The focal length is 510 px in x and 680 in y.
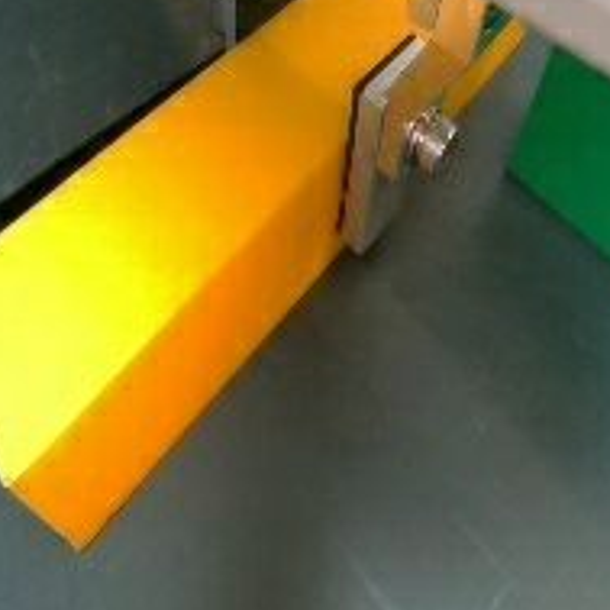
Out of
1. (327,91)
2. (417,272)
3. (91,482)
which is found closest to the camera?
(91,482)

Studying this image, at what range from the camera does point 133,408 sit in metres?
0.10

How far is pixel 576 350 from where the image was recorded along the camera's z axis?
0.459 ft

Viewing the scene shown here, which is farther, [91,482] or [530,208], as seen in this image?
[530,208]

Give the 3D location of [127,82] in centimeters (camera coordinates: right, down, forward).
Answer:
(-5.6, -5.3, 15.3)

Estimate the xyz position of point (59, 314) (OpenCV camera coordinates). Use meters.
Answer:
(-0.046, 0.001, 0.092)

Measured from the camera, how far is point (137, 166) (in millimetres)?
108

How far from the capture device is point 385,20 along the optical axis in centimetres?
13.3

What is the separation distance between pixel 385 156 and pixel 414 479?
2.25 inches

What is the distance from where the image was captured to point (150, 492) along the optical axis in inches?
4.62

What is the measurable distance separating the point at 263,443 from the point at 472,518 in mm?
50

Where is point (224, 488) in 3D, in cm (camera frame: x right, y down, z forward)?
(-1.9, 3.2, 11.9)

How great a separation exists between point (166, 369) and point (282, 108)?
0.174 feet

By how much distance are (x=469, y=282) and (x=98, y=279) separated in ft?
0.33

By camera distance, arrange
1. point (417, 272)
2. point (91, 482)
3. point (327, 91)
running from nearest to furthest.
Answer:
1. point (91, 482)
2. point (327, 91)
3. point (417, 272)

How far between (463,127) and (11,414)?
0.15 meters

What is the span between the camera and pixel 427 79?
0.358 ft

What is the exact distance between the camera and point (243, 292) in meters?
0.11

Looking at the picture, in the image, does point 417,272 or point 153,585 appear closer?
point 153,585

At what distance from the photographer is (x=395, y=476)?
0.403 feet

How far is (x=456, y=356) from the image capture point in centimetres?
13.7

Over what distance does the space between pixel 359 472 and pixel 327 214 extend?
0.05 m
